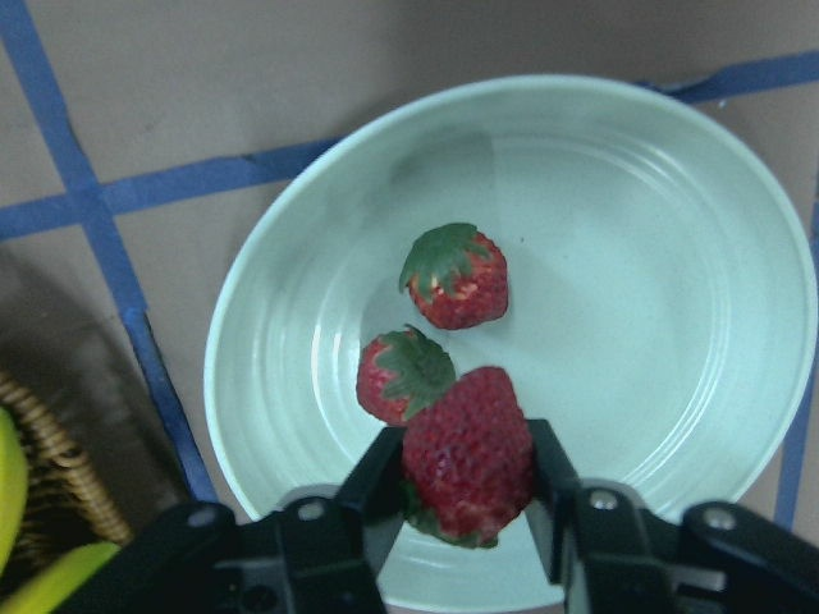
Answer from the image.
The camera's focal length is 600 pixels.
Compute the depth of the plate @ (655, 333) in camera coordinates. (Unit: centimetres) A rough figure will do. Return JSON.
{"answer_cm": 21}
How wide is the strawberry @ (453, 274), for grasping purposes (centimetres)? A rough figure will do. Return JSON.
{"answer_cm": 3}
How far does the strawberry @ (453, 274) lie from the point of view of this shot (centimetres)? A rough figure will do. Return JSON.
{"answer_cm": 17}
